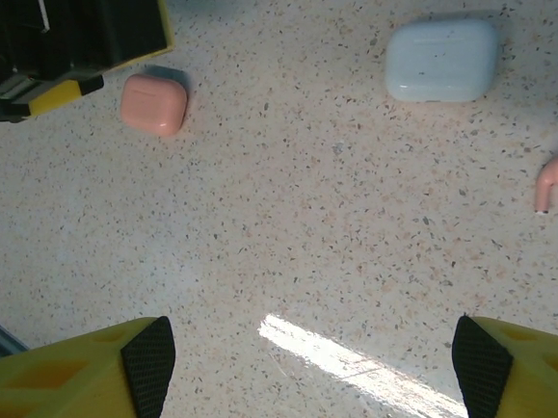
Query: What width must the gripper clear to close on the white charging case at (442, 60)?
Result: 5.9cm.
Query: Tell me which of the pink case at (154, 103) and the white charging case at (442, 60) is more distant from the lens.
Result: The pink case.
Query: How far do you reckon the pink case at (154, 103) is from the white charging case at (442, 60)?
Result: 20.8cm.
